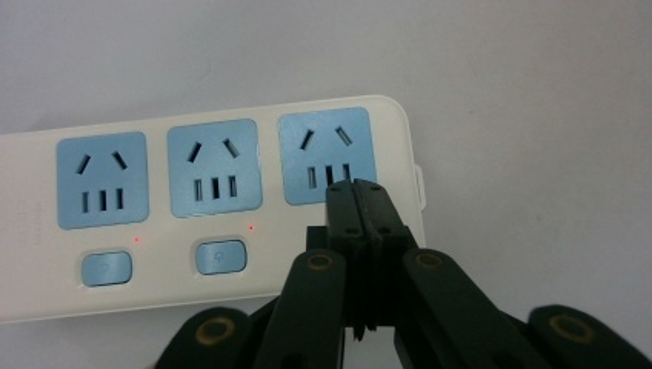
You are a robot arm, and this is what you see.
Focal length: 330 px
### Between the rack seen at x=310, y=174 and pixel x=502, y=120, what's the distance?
I'd need a view that shows the rack, and this one doesn't.

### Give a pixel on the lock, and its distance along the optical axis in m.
I can't find the lock in this picture.

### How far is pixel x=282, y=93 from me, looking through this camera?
Approximately 0.159 metres.

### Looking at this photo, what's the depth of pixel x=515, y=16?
Approximately 0.165 metres.

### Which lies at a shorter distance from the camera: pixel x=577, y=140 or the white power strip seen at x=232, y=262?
The white power strip seen at x=232, y=262.

